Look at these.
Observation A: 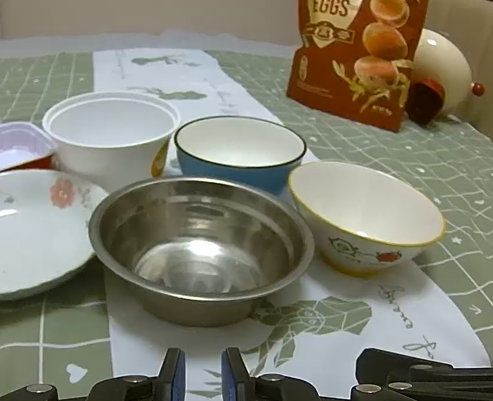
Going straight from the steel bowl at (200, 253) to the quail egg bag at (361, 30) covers 24 inches.
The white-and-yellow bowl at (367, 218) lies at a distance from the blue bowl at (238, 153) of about 7 inches.
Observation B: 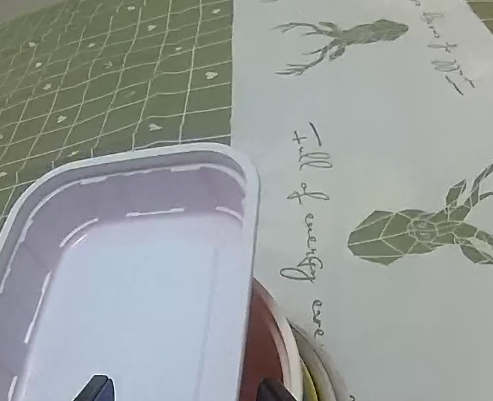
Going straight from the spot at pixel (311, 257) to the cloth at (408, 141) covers 5 inches.
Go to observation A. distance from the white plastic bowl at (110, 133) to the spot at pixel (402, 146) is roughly 19 inches
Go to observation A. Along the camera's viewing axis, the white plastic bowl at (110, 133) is 20 inches out.
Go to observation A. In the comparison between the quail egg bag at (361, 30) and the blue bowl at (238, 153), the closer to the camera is the blue bowl.
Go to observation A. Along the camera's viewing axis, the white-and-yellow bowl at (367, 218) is 17 inches out.
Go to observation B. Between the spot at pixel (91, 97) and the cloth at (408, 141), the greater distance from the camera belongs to the spot at pixel (91, 97).
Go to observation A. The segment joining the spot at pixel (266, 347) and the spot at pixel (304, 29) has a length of 28 inches.
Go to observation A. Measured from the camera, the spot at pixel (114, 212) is 13 inches away.
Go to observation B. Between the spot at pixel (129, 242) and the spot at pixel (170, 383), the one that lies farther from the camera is the spot at pixel (129, 242).
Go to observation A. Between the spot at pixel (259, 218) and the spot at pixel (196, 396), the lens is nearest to the spot at pixel (196, 396).
